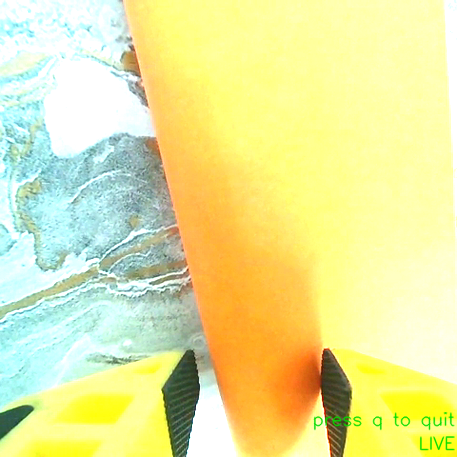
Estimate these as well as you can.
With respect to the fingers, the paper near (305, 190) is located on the right.
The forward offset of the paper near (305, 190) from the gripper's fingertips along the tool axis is 1.7 cm.
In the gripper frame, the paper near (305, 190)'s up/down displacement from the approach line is 4.1 cm up.
